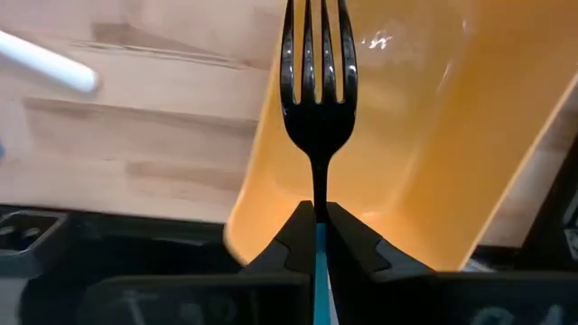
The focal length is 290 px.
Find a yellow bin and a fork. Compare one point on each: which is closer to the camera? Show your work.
Yellow bin: at (466, 62), depth ≈ 20.3 cm
Fork: at (320, 122), depth ≈ 9.5 cm
Compare the depths: 9.5 < 20.3
Closer: fork
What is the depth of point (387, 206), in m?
0.244
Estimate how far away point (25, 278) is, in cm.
21.4
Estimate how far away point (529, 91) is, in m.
0.153
